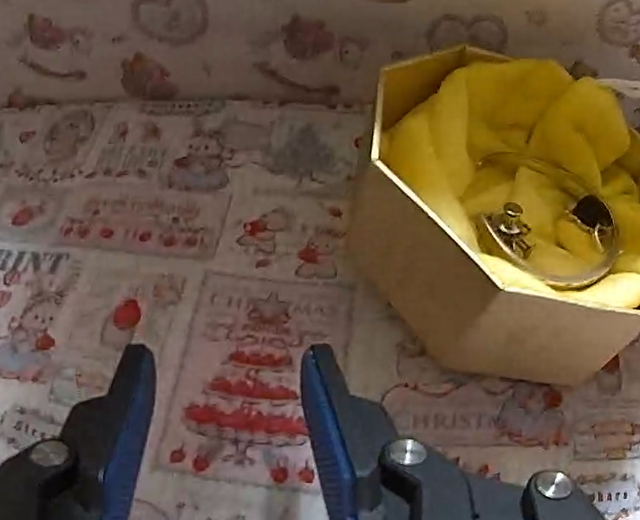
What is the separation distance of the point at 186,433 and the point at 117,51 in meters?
0.180

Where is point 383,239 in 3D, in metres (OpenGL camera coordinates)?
(0.019, 0.006, -0.145)

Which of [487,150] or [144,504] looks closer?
[144,504]

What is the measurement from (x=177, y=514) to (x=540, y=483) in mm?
101

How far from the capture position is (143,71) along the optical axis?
0.224 m

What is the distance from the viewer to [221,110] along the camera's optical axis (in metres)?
0.227

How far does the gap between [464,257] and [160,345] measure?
102 mm

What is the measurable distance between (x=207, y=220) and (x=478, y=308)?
114 millimetres

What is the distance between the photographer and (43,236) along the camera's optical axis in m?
0.188

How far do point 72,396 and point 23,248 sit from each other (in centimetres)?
7.7

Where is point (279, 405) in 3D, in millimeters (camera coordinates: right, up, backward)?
(-11, -45, -148)

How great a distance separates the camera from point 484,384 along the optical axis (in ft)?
0.479

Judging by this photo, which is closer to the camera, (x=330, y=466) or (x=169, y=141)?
(x=330, y=466)

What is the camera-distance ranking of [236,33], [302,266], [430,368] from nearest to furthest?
[430,368] → [302,266] → [236,33]

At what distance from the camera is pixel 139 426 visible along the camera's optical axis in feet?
0.307

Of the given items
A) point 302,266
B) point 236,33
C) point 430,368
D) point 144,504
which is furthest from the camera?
point 236,33

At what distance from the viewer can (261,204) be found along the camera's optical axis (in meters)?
0.197

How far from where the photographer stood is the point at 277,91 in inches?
9.07

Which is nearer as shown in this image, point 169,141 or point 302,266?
point 302,266

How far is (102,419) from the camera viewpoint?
8.3 cm

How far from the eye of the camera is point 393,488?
77 mm

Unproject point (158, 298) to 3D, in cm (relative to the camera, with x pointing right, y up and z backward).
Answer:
(-5.7, -1.4, -17.1)

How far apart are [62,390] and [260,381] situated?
67 mm
